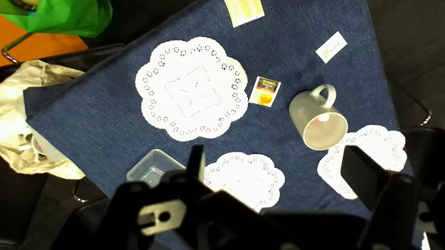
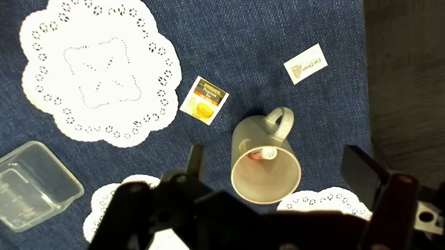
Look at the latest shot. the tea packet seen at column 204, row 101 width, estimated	2 in
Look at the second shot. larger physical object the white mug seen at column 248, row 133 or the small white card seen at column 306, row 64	the white mug
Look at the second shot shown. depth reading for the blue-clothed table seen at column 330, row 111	17 in
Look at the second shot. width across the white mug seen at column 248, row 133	3 in
